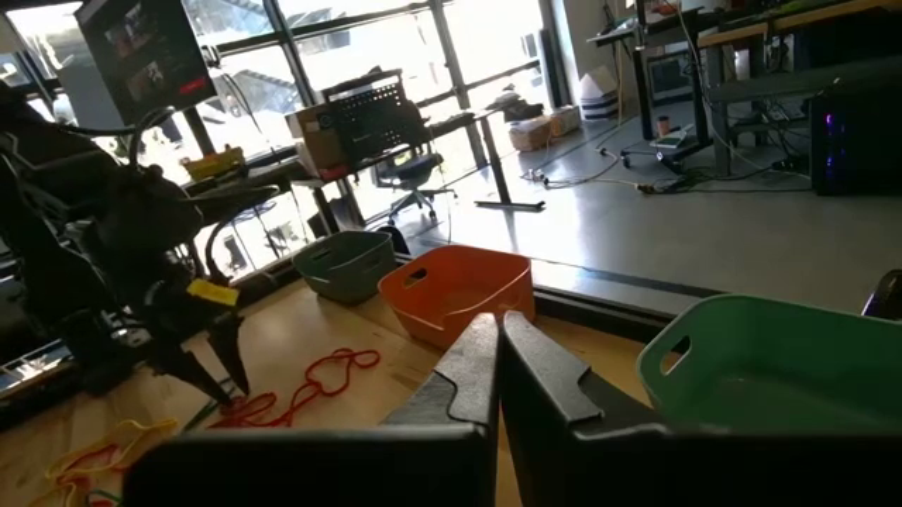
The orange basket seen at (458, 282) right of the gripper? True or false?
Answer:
False
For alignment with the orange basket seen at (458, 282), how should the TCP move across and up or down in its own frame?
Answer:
Shift 1.3 cm left and 15.5 cm down.
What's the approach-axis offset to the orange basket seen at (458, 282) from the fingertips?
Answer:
Around 37.7 cm forward.
